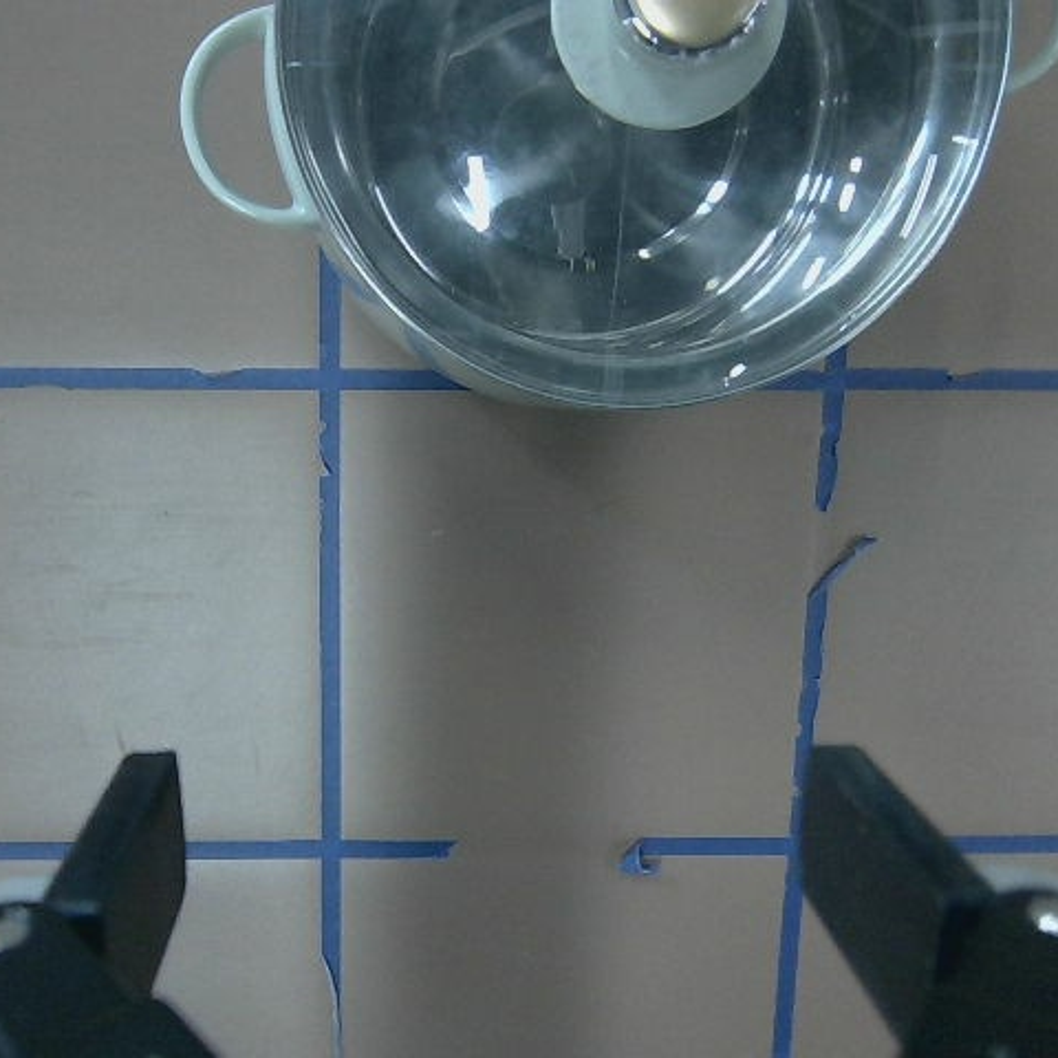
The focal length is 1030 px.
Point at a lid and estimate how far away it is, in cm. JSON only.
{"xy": [576, 254], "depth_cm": 43.5}
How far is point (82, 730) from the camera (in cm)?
51.2
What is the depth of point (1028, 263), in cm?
48.2
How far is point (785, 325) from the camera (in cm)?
35.9
